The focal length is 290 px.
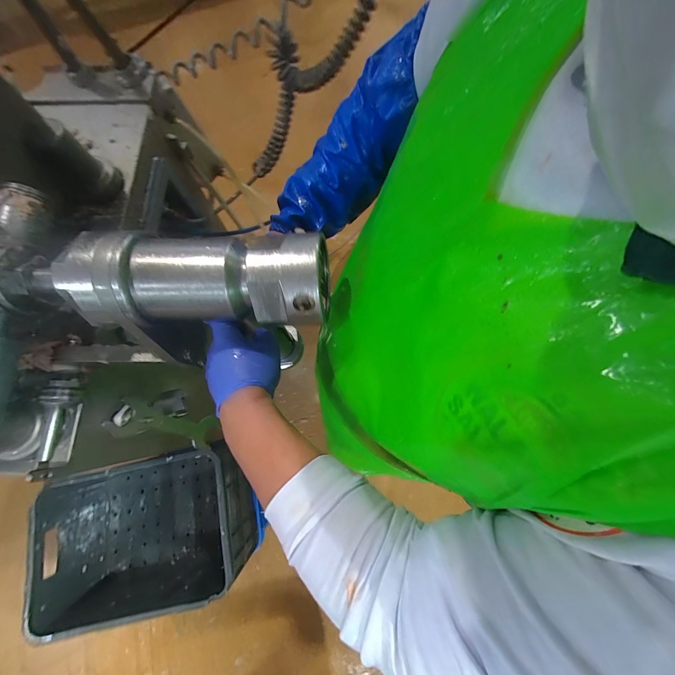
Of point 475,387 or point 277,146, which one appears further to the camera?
point 277,146

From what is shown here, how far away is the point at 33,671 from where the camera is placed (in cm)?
111.6

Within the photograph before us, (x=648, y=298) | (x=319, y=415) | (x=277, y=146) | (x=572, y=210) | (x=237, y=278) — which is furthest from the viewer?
(x=319, y=415)

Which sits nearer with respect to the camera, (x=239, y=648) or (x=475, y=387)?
(x=475, y=387)

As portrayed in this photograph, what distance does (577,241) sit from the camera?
127mm

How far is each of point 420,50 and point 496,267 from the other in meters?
0.26

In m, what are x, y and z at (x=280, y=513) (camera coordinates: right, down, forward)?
(-0.047, 0.146, 0.238)

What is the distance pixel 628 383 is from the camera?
4.16 inches

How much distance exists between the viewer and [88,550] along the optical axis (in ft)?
2.94

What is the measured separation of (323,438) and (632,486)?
122.3cm

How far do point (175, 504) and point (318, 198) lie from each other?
1.11 meters

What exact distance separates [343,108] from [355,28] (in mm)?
753

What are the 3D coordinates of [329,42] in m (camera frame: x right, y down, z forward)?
(-0.039, -1.494, 1.452)

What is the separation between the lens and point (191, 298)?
27.1 cm

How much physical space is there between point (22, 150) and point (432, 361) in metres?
0.65

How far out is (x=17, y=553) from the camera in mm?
1320

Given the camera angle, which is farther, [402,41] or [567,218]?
[402,41]

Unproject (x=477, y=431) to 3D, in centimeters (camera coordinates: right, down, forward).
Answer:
(7.7, 5.2, 15.7)

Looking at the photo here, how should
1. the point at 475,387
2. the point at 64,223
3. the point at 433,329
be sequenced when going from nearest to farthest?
the point at 475,387, the point at 433,329, the point at 64,223

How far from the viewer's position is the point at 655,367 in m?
0.10

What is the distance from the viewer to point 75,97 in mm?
671

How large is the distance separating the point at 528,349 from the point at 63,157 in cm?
69.2

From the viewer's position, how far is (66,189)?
1.580 ft
